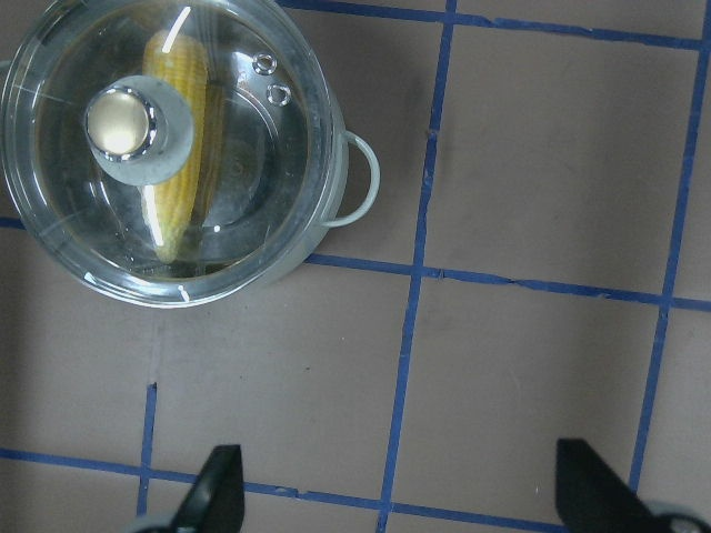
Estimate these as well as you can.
[INFO] gripper-frame vertical shift to the lid (cm): up 12.9
[INFO] end effector to the lid axial (cm): 17.8
[INFO] the lid side-to-side offset (cm): left 13.0
